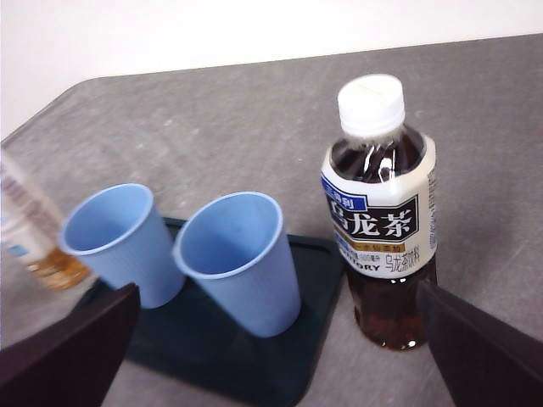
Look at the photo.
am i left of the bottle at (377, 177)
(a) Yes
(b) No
(a)
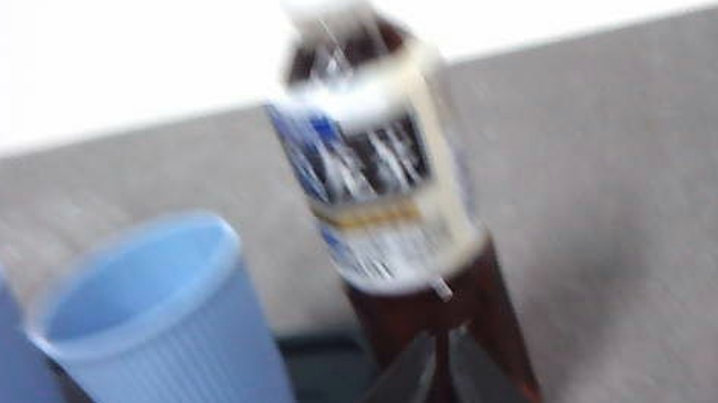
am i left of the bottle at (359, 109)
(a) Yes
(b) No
(b)
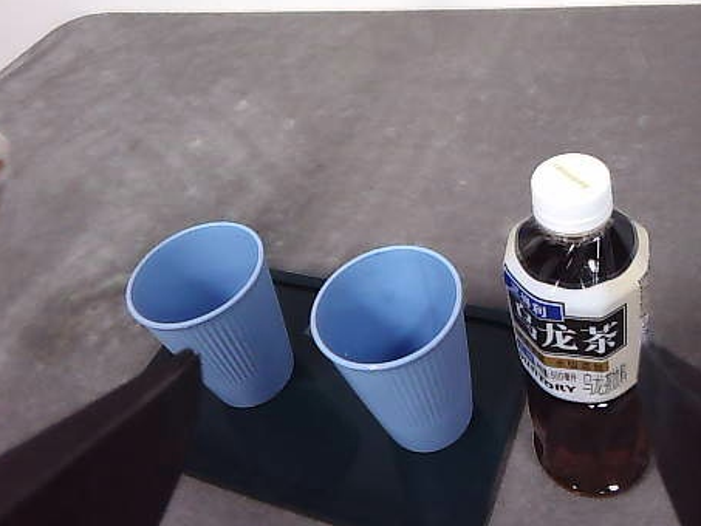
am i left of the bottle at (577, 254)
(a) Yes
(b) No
(a)
